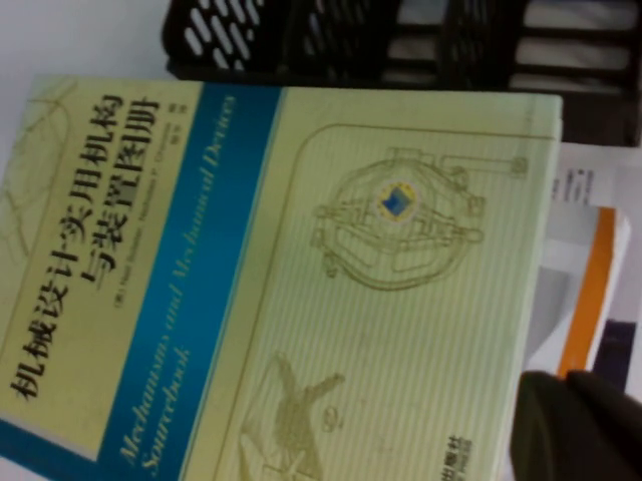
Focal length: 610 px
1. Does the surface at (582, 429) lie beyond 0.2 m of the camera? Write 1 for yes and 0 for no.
0
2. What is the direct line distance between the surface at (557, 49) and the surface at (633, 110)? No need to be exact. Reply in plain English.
I'd say 0.10 m.
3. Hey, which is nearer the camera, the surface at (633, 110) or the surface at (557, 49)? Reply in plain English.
It's the surface at (633, 110).
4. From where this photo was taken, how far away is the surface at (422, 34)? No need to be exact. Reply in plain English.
I'd say 0.38 m.
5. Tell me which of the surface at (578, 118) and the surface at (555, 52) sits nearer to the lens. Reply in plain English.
That would be the surface at (578, 118).
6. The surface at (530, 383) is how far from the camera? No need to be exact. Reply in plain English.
0.11 m.
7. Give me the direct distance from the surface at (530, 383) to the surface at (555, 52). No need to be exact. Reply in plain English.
They're about 0.29 m apart.
